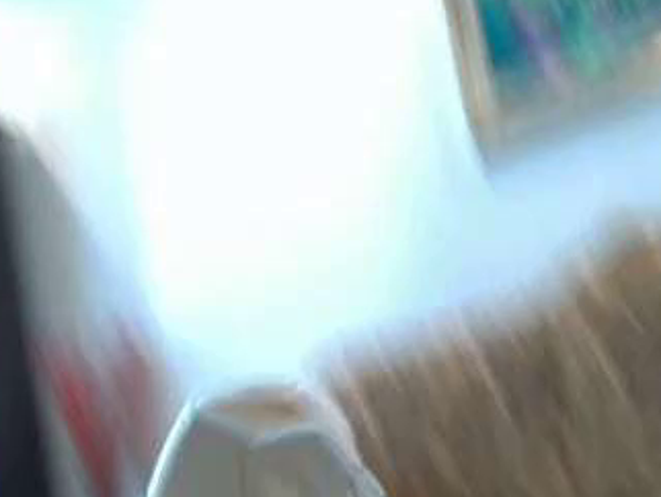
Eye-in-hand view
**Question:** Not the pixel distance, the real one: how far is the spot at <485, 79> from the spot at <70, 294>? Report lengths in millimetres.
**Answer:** 1293

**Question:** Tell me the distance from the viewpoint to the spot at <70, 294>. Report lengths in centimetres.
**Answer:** 203.8

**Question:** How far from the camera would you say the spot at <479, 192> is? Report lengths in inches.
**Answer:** 65.2

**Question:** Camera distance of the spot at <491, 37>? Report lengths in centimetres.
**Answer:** 165.0

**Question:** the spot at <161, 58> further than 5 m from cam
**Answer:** no

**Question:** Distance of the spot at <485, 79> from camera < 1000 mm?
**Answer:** no

